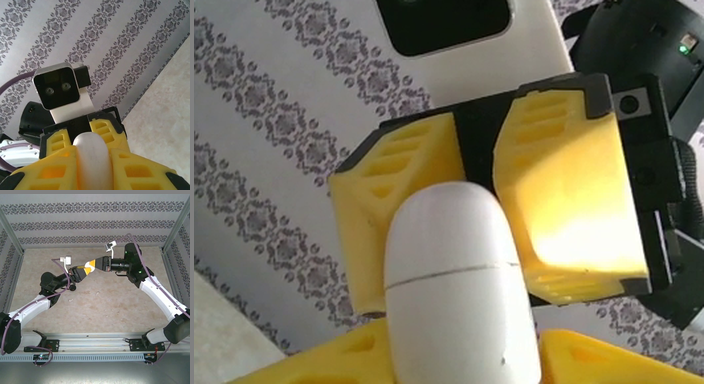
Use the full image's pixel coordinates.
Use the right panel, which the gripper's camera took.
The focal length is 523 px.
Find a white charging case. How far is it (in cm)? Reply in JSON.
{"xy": [459, 290], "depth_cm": 7.4}
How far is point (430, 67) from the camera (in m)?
0.17
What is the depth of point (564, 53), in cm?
17.5
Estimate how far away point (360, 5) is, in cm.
72.5
